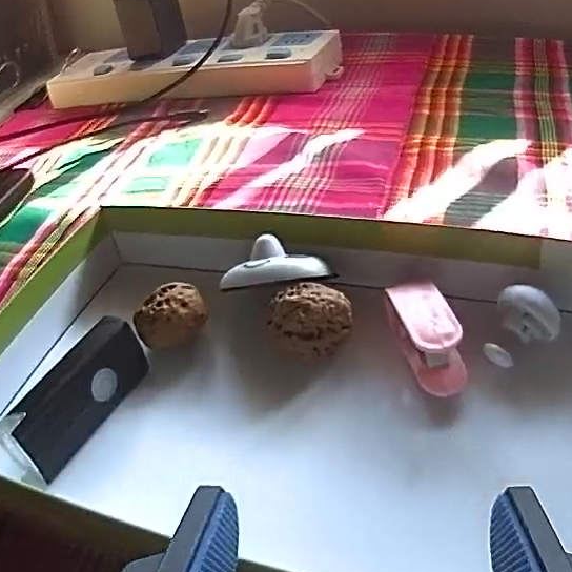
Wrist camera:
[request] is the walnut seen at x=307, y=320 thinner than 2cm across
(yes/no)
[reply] No.
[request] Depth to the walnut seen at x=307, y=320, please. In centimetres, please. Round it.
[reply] That's 23cm.
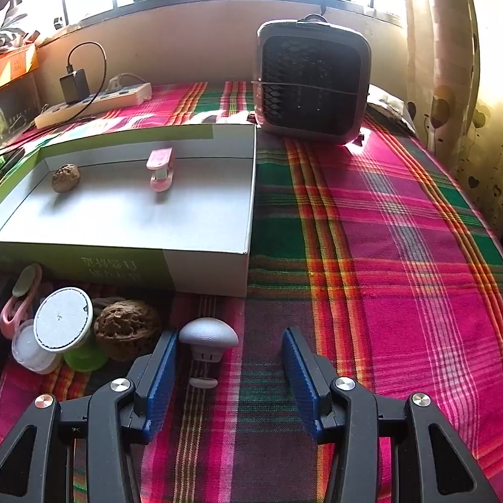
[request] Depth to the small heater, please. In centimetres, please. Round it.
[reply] That's 19cm.
